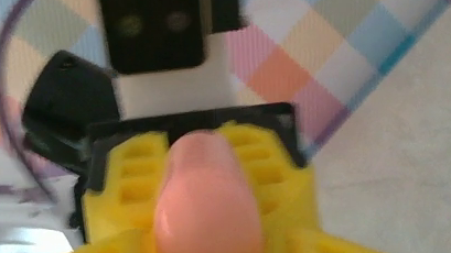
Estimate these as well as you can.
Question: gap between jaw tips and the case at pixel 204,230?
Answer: ~1.7cm

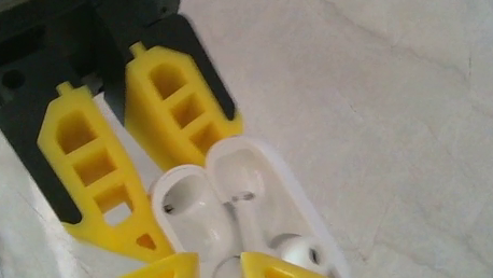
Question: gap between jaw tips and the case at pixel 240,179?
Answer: ~3.4cm

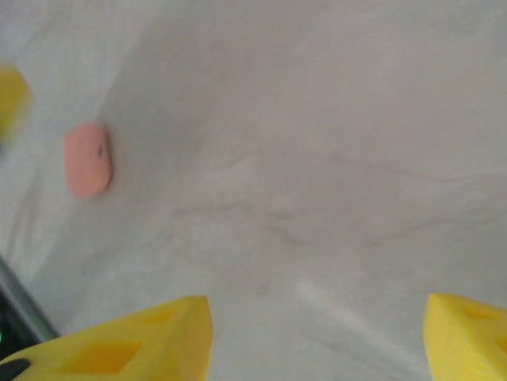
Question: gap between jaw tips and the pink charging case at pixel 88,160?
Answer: ~29.5cm

